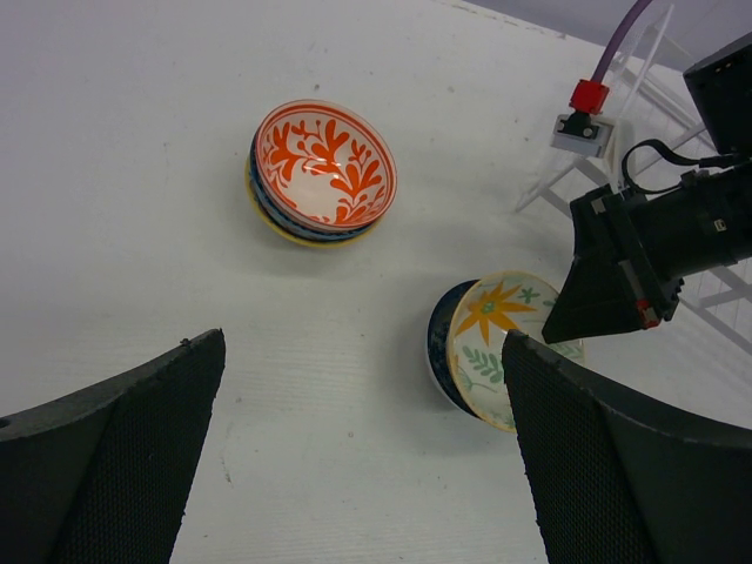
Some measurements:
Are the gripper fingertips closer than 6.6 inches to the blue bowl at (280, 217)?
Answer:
No.
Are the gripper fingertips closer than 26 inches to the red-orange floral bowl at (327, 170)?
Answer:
Yes.
